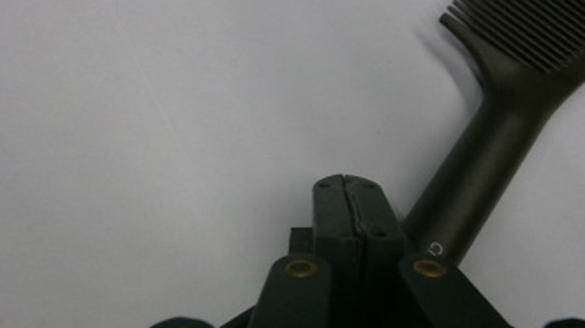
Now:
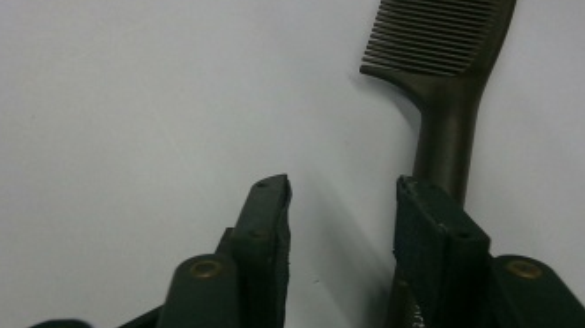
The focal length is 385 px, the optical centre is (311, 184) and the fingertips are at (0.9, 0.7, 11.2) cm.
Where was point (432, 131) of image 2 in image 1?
[486, 123]
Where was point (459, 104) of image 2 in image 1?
[530, 103]
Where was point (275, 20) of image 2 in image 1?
out of view
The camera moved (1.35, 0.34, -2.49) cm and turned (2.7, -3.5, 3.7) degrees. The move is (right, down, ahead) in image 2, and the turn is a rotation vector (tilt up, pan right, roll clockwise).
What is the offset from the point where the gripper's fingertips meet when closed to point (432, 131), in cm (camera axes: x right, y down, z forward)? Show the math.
In image 1: (486, 123)
Lens distortion: small
With the camera's turn undone = (486, 123) rotated by (-2.7, 3.5, -3.7) degrees = (510, 128)
Disparity in x = 510 - 432 = 78 px
Pixels from centre = 510 - 311 = 199 px
Depth = (focal length * move right - pixels from centre * move ahead) / disparity = (385 * 1.35 - 199 * (-2.49)) / 78 = (519.75 - (-495.51)) / 78 = 1015.26 / 78 = 13.0 cm
Right of the camera = (x - centre x) * depth / focal length = (432 - 311) * 13.0 / 385 = 4.1 cm
Down from the camera = (y - centre y) * depth / focal length = (131 - 184) * 13.0 / 385 = -1.8 cm
Offset = (right, down, depth) - fingertips = (4.1, -1.8, 13.0) - (0.9, 0.7, 11.2) = (3.2, -2.5, 1.8) cm
Between the fingers? no
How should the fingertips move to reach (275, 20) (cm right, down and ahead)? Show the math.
In image 1: out of view, so can't triangulate
Estimated depth ≈ 15.5 cm
Right of the camera = (x - centre x) * depth / focal length = (275 - 311) * 15.5 / 385 = -1.4 cm
Down from the camera = (y - centre y) * depth / focal length = (20 - 184) * 15.5 / 385 = -6.6 cm
Offset = (right, down, depth) - fingertips = (-1.4, -6.6, 15.5) - (0.9, 0.7, 11.2) = (-2.3, -7.3, 4.3) cm
Between the fingers? no
